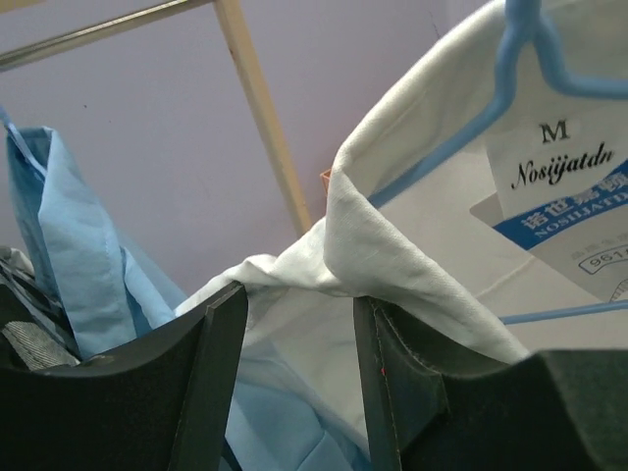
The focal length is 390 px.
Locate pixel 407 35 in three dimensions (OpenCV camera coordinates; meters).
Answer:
(0.162, -0.368, 0.686)

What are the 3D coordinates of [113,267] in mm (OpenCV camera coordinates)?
(-109, 14, 204)

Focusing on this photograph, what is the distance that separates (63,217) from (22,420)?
19.1cm

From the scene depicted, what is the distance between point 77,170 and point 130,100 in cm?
31.5

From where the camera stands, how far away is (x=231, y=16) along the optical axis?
30.1 centimetres

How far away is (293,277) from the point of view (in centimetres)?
12.2

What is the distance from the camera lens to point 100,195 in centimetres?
52.3

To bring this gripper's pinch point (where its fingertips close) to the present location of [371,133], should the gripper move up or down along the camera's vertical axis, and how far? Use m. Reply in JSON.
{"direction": "up", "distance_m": 0.045}

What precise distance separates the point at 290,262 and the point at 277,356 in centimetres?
5.0

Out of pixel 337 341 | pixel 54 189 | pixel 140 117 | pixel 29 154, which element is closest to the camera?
pixel 337 341

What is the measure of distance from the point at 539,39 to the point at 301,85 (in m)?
0.568

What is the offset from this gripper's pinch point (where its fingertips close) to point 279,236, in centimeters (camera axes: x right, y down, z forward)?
(-6.3, -2.5, 55.0)

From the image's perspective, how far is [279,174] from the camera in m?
0.387

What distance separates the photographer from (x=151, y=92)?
507 mm

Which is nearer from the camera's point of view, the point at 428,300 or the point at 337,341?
the point at 428,300

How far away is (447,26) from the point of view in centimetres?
71.8

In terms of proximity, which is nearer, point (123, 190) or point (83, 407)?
point (83, 407)

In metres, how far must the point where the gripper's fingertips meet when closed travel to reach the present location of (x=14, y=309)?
0.175

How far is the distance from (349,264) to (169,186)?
1.707 feet

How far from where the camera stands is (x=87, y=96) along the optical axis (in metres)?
0.472

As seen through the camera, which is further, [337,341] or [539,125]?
[337,341]

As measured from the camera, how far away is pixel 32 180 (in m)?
0.273

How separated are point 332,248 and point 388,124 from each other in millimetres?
36

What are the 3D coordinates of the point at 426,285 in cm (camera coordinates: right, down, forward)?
(2.7, 1.1, 9.7)

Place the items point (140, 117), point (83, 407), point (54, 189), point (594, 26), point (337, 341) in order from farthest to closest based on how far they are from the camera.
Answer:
point (140, 117) > point (54, 189) > point (337, 341) > point (594, 26) > point (83, 407)

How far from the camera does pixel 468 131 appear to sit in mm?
104

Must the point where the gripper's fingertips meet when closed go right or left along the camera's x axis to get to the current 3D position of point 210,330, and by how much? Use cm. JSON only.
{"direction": "left", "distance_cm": 2.0}
